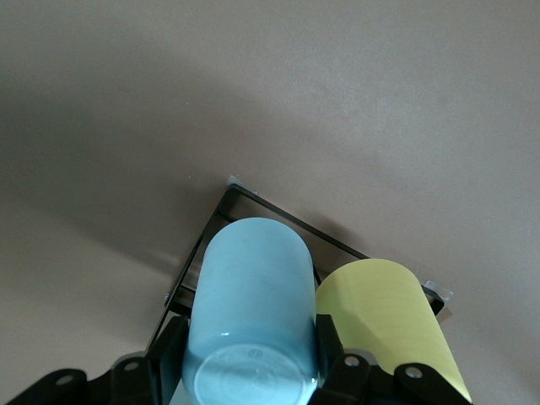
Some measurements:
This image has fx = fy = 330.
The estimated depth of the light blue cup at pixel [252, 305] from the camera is 0.13 m.
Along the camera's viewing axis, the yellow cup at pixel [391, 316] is 0.17 m out.
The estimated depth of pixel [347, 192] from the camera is 0.28 m.
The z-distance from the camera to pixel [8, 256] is 0.29 m.
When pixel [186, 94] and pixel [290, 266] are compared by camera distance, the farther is pixel [186, 94].
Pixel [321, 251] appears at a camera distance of 0.29 m.
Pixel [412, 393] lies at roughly 0.09 m from the camera.
